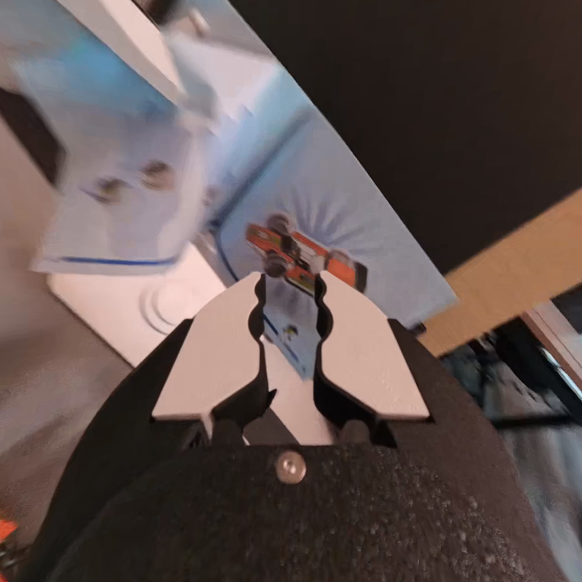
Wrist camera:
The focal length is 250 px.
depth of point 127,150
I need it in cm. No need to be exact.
11
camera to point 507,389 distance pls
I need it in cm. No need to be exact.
234
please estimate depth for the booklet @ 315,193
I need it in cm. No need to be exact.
16
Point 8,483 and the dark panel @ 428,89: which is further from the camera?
point 8,483
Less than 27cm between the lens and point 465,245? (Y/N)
Y
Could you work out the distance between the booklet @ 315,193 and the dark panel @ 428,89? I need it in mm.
80
